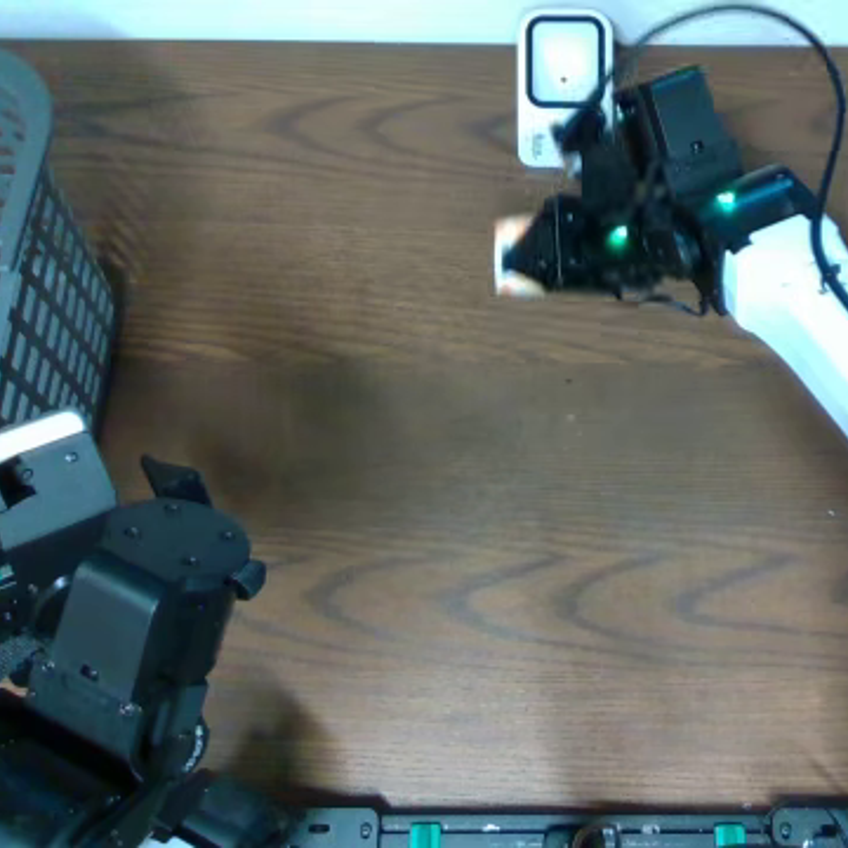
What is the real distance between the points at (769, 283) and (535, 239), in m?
0.27
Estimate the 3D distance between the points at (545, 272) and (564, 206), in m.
0.05
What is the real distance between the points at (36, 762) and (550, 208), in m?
0.49
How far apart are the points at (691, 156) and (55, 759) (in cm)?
47.9
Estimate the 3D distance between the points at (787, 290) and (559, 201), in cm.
22.2
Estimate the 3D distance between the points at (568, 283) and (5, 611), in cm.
40.9
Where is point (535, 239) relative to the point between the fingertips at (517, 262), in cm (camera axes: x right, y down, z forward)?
1.5, -1.2, -3.7
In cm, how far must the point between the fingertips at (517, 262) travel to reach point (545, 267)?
8.9
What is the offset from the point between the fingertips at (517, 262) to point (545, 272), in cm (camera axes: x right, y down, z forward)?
2.1, 1.9, -8.5
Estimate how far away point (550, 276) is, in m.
0.75
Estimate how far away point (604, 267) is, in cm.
75.4
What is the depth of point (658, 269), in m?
0.73
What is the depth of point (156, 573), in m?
0.41
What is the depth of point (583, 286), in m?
0.76
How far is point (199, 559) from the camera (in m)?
0.43
